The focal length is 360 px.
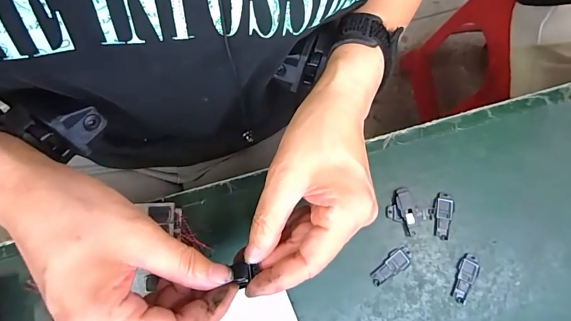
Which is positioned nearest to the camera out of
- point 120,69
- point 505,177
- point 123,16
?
point 123,16

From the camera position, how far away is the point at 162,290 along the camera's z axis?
229mm

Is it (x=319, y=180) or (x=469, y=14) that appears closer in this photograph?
(x=319, y=180)

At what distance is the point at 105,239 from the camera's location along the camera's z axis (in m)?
0.182

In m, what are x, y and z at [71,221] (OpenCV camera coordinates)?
(-0.105, 0.030, 0.176)

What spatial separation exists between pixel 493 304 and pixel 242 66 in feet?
0.912

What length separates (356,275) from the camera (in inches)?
11.78

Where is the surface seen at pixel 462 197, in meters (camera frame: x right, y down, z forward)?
(0.157, 0.033, 0.317)

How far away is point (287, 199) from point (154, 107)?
0.123 metres

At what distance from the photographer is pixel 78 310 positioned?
16.7cm

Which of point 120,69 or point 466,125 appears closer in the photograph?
point 120,69

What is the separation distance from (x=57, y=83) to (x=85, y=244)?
0.324 ft

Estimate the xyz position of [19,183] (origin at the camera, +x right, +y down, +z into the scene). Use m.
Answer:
(-0.134, 0.012, 0.179)

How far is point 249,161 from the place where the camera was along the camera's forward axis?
44.5cm

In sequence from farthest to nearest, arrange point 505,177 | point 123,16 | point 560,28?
point 560,28 → point 505,177 → point 123,16

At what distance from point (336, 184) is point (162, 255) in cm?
10.5

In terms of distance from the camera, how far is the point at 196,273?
207 millimetres

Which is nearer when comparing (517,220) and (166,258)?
(166,258)

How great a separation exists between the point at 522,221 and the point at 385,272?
0.442 feet

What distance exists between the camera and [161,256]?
0.197 metres

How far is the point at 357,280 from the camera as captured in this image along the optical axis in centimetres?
29.9

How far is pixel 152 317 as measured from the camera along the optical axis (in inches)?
7.19

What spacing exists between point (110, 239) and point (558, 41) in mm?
684
